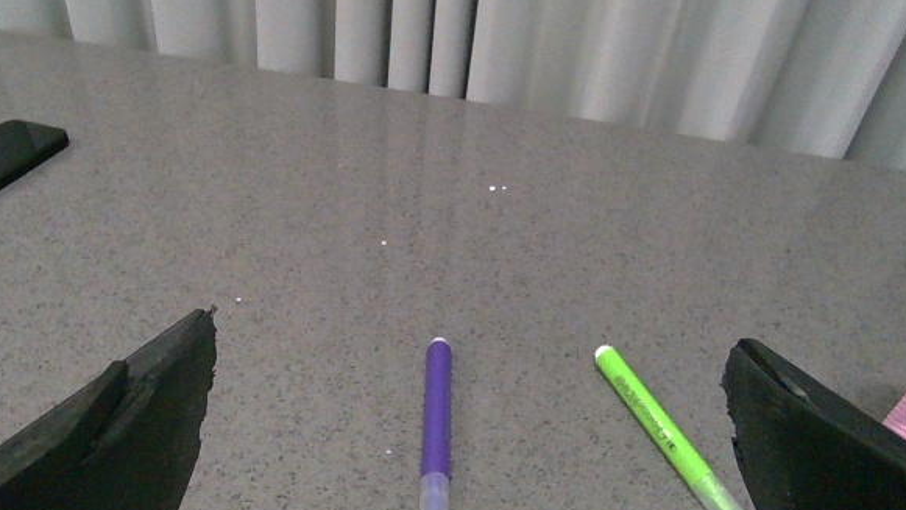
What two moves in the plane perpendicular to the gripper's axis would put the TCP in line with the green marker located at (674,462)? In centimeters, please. Right by 13.6 cm; down by 22.4 cm
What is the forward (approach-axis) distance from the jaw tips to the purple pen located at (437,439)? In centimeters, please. Approximately 15.1 cm
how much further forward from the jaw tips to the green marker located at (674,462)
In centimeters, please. Approximately 14.6 cm
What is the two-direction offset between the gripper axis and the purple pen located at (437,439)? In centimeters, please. Right by 0.5 cm; down by 20.9 cm
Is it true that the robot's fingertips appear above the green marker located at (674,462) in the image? Yes
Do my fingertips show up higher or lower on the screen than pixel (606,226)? Lower
